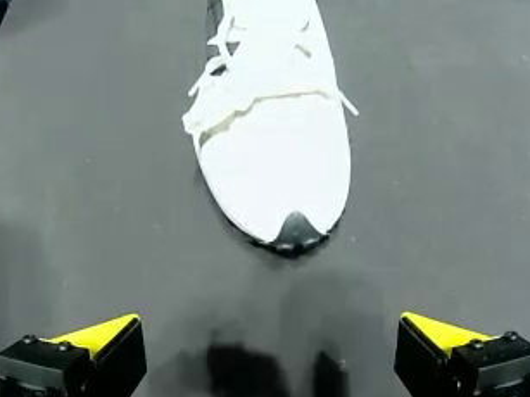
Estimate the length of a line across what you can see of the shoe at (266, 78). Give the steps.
Real size ≈ 9.4 cm
Opposite edges: (194, 103), (330, 57)
Size in pixels = sqrt((330 - 194)^2 + (103 - 57)^2) = 144 px
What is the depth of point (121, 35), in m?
0.343
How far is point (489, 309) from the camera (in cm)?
22.1
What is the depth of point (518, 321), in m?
0.215
